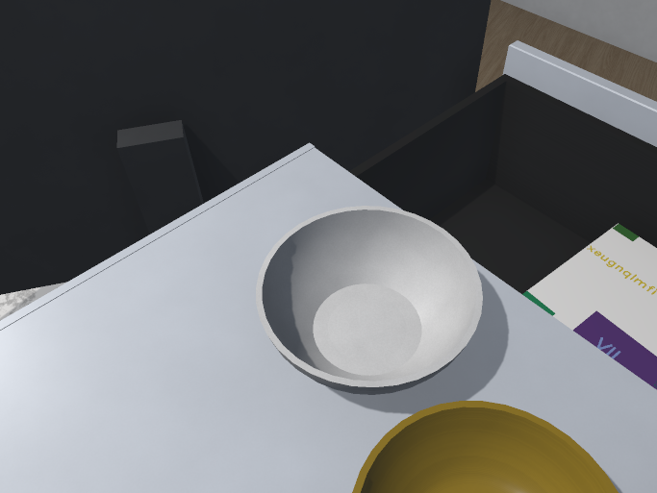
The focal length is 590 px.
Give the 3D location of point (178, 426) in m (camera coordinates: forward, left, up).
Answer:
(0.284, 0.071, -0.086)

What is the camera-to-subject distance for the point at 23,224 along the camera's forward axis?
56.3 centimetres

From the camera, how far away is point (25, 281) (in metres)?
0.618

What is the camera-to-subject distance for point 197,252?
14.05 inches

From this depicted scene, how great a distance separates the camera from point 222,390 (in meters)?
0.296

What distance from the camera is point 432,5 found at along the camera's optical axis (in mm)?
490

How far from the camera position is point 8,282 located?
0.613 metres

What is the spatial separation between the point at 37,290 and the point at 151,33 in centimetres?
43.9

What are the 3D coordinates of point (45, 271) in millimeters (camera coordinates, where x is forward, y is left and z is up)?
(614, 292, -26)

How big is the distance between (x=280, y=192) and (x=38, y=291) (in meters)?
0.503

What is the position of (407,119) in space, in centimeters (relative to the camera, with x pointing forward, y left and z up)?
(57.3, -7.7, 12.4)

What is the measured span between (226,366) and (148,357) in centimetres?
4.2

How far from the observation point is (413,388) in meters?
0.293

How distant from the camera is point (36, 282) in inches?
24.50

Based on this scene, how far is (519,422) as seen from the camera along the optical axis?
0.250m
